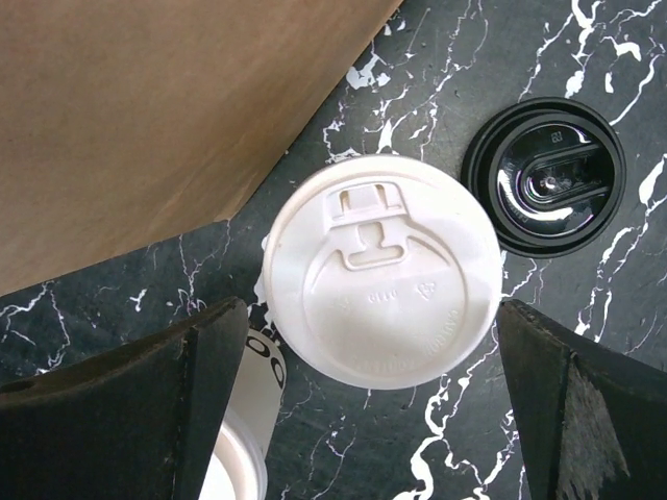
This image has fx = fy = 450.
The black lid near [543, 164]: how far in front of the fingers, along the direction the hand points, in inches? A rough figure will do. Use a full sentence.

The approach-axis offset between the TCP and the black lid near [543, 164] is 4 in.

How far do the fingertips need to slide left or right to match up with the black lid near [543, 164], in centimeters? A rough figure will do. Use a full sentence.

The off-center distance of the black lid near [543, 164] from the gripper centerline is 9 cm to the right.

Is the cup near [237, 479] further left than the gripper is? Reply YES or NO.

YES.

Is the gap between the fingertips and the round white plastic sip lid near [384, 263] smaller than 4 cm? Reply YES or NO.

YES.

